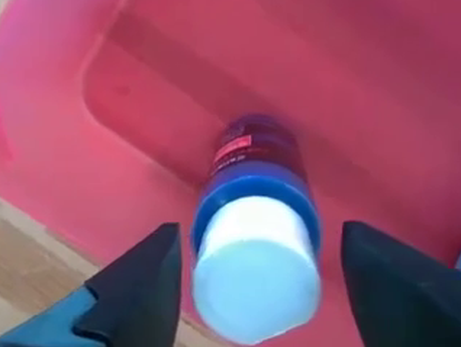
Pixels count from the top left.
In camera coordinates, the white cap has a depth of 10cm.
